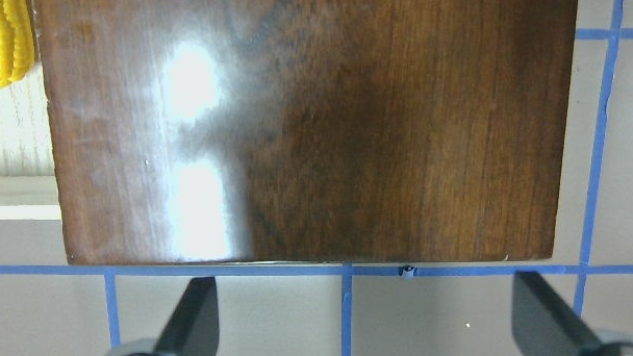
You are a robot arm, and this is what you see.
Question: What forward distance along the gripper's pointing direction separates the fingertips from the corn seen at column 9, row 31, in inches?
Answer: 5.3 inches along the approach axis.

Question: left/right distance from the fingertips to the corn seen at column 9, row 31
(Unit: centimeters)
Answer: About 20.0 centimeters to the left, I think.

